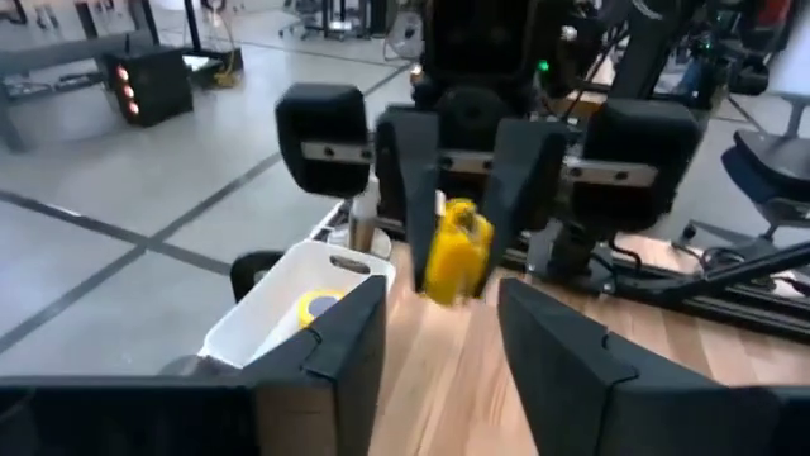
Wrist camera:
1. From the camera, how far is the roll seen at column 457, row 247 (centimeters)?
Somewhere near 13.2 centimeters.
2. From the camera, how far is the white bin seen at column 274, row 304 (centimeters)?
Somewhere near 49.2 centimeters.
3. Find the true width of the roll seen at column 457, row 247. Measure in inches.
Best guess: 0.8 inches.
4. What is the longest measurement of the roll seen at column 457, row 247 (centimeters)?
Around 3.7 centimeters, longest side.
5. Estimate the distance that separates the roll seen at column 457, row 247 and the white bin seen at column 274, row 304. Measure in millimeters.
It comes to 410 millimeters.
